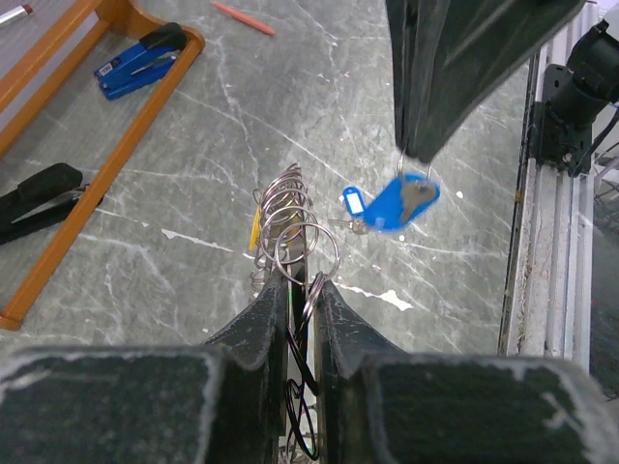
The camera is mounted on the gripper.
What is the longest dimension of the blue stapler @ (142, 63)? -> 151mm
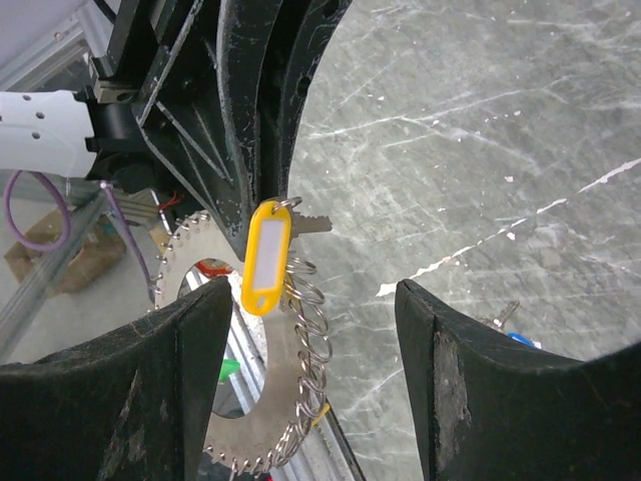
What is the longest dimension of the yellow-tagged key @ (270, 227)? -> 49mm
